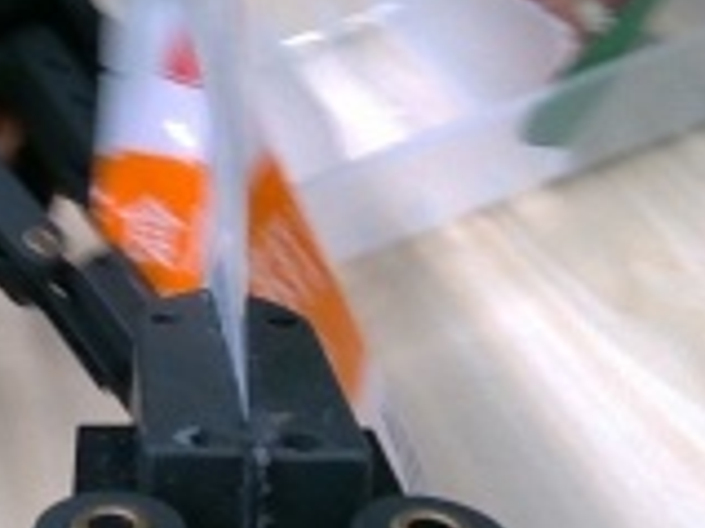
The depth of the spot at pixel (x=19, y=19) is 20.8 cm.
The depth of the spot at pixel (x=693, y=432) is 29.1 cm.
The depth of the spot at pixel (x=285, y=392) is 8.7 cm.
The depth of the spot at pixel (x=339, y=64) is 41.9 cm.
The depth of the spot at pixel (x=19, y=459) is 29.2 cm.
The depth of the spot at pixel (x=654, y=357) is 31.0 cm.
